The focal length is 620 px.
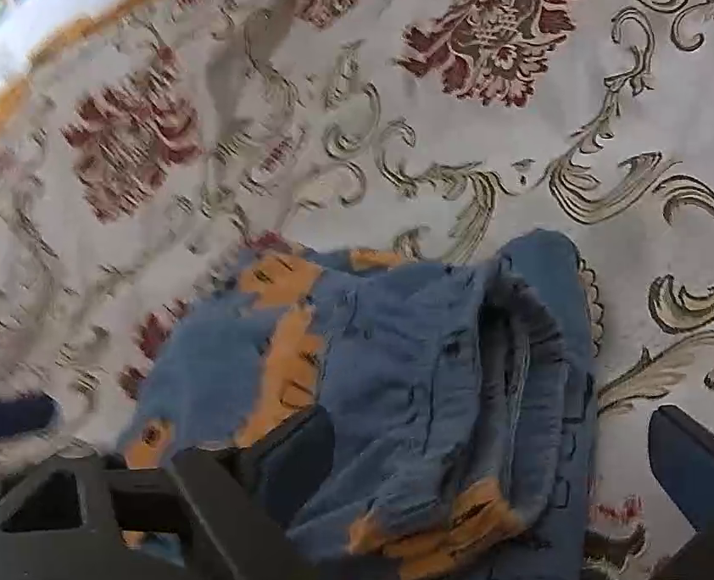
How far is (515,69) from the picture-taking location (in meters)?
0.413

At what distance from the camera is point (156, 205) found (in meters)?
0.554

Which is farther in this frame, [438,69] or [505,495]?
[438,69]

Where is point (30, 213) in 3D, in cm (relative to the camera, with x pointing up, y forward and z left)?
(6.7, 54.6, 31.5)

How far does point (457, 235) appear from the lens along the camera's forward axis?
1.072 ft

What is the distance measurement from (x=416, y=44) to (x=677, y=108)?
0.820ft

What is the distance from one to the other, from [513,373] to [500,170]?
0.592 ft

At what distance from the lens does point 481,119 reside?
417 millimetres

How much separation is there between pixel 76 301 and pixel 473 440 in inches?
16.51

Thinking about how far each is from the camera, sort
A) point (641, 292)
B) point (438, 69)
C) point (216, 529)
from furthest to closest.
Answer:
point (438, 69), point (641, 292), point (216, 529)

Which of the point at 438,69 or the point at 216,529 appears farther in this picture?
the point at 438,69

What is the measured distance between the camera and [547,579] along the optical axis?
0.541 feet

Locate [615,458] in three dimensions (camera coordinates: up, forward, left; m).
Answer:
(-0.054, 0.181, -0.078)

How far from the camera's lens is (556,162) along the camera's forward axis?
33.4 cm

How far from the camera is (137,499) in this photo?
0.277 ft

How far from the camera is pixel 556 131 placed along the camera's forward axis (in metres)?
0.367

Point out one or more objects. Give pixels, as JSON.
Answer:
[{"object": "pants", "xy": [398, 350]}]

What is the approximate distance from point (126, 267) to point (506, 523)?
0.432 metres
